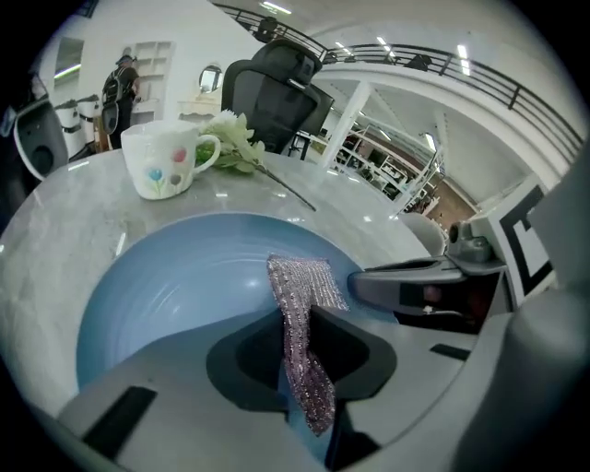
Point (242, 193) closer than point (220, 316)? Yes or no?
no
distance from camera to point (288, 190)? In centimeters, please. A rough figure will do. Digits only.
27
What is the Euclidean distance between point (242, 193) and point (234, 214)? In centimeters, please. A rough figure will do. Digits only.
10
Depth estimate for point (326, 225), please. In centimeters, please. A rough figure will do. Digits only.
24
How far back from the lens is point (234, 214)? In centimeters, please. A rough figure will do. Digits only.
13
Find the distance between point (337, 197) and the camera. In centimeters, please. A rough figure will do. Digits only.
35
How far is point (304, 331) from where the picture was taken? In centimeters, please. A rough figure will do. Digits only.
9
